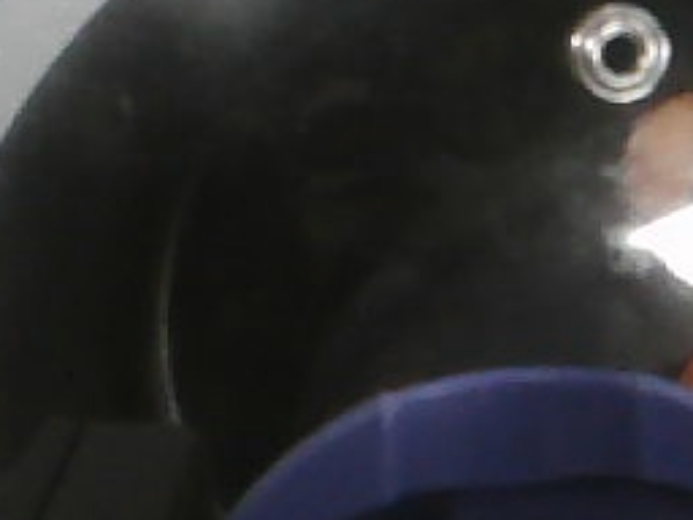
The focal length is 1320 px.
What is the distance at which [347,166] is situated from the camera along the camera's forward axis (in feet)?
0.900

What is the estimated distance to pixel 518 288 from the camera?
10.88 inches

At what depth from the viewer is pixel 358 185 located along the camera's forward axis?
0.906ft

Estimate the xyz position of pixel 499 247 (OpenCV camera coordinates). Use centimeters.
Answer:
(3.2, -0.3, 27.6)

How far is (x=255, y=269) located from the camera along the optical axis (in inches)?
10.92

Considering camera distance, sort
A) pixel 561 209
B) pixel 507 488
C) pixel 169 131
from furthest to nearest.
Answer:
pixel 561 209 > pixel 169 131 > pixel 507 488

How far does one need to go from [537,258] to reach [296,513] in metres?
0.178

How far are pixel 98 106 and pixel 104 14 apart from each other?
0.62 inches

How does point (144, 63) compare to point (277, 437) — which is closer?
point (144, 63)

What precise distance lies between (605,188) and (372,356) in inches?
2.39

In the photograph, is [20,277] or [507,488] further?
[20,277]

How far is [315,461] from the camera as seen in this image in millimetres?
104

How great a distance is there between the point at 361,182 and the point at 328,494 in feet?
0.579

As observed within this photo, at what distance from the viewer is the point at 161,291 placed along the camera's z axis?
0.269 metres

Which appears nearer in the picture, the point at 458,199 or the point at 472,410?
the point at 472,410

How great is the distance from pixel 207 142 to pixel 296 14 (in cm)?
3.1

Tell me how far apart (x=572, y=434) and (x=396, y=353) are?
0.182 metres

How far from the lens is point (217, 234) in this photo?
0.271m

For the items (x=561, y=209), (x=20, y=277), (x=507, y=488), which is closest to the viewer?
(x=507, y=488)

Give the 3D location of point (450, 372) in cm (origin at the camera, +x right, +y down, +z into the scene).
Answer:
(2.2, 2.4, 28.1)

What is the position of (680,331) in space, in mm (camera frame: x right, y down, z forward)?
(69, 15, 269)

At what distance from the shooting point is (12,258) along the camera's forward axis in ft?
0.734

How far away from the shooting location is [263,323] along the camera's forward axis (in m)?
0.281
